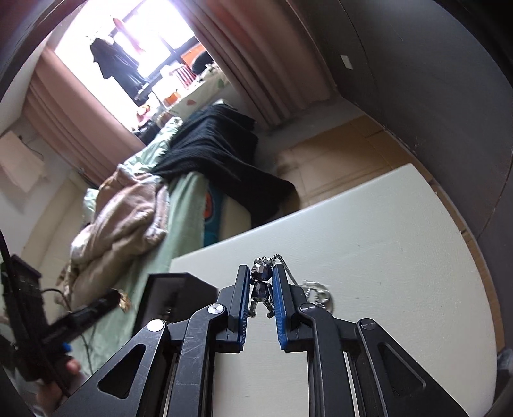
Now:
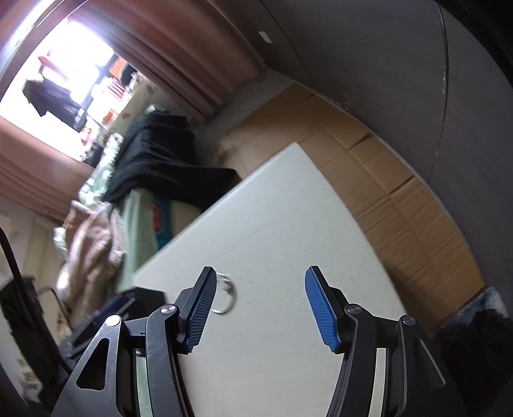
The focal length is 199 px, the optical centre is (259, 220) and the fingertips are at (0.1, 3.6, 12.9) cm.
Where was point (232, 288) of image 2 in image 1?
[329, 301]
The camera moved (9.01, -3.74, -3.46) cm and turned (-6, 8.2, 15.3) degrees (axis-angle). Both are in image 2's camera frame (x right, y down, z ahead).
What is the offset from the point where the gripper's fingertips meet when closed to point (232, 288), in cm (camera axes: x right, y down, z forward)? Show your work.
Same point in image 1: (329, 301)
Lens distortion: too large to triangulate
Depth ≈ 22.6 cm
Right of the camera ≈ -3.2 cm
Down from the camera ≈ 8.1 cm
Offset = (right, down, depth) - fingertips = (-3.2, 8.1, 22.6) - (0.1, 3.6, 12.9) = (-3.3, 4.5, 9.7) cm
Between the fingers? no
